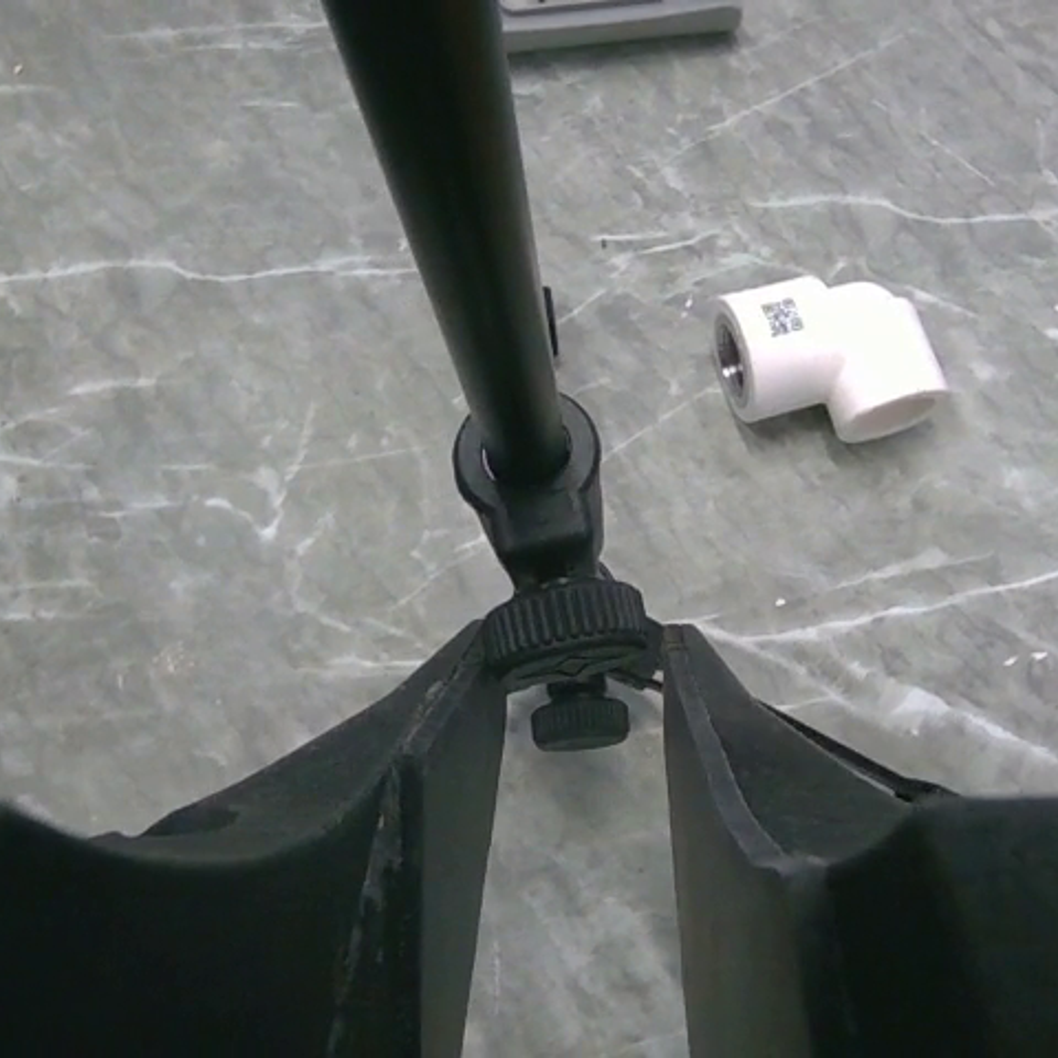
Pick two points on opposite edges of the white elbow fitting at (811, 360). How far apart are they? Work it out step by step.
Physical size: about 6.2 cm
Edge pixels: (717, 360), (935, 360)
Apparent size = 935 - 717 = 218 px
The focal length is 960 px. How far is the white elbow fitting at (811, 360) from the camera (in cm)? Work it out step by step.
Distance = focal length * physical size / apparent size = 960 * 6.2 / 218 = 27.3 cm
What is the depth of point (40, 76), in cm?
33.8
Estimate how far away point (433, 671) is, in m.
0.122
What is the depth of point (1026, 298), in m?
0.309
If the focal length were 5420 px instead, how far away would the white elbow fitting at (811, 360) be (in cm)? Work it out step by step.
Distance = focal length * physical size / apparent size = 5420 * 6.2 / 218 = 154.1 cm
